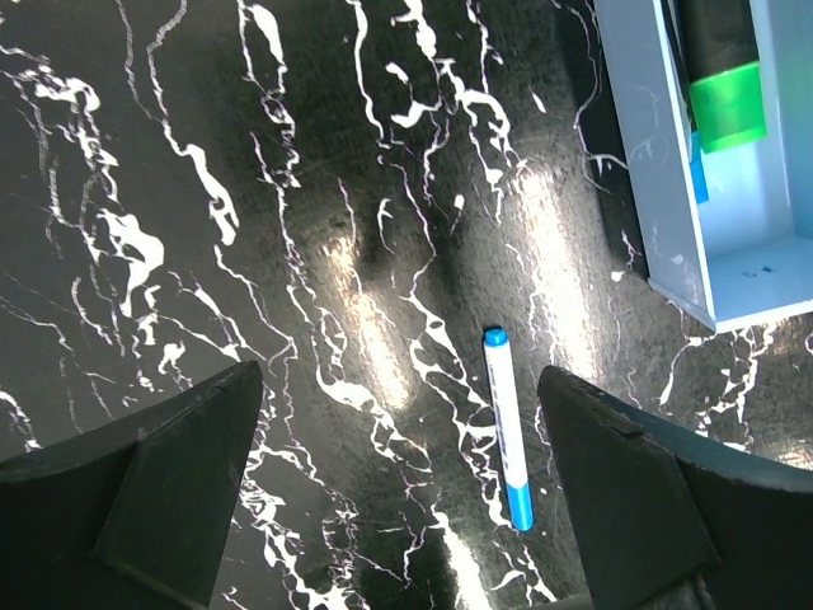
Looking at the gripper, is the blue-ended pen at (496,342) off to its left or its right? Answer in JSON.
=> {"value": "right"}
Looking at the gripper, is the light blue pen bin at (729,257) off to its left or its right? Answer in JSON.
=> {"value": "right"}
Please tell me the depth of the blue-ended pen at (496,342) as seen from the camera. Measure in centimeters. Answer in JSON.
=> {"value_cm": 26.1}
